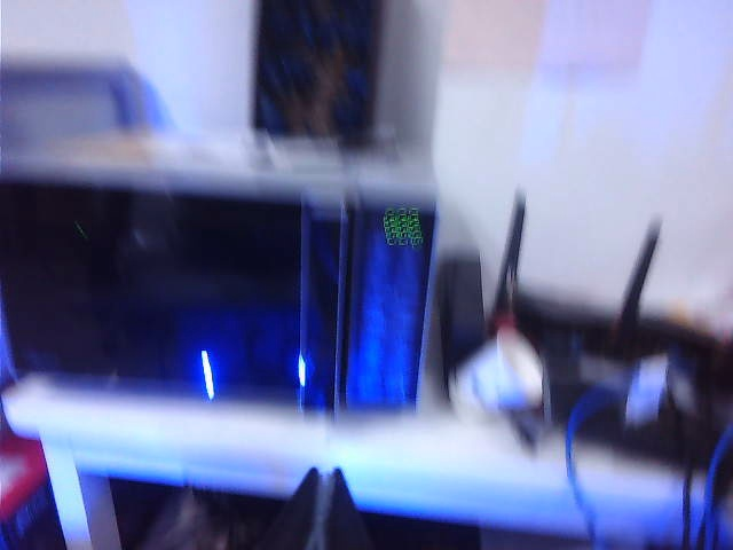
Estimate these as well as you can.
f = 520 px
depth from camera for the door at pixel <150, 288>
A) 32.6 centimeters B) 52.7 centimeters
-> B
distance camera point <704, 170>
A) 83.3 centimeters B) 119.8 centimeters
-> A
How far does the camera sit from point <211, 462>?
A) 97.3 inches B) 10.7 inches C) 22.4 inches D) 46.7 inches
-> C
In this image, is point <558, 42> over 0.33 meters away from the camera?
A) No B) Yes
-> B
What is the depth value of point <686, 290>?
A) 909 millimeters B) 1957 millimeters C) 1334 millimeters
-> A
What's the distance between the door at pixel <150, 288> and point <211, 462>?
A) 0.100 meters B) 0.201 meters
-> B
